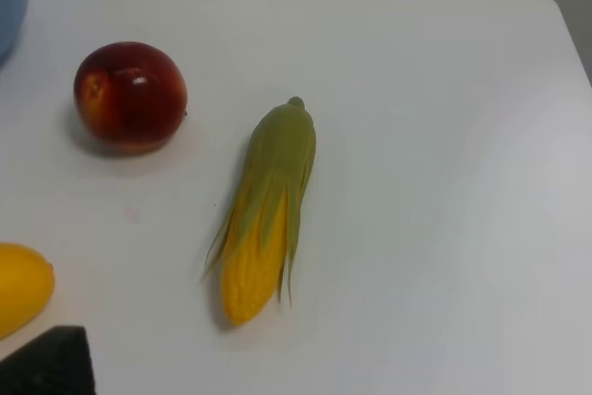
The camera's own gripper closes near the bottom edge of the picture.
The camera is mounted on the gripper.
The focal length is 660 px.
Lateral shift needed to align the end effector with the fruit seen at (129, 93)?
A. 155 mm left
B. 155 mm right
A.
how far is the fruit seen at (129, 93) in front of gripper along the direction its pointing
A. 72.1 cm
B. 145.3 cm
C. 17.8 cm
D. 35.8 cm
D.
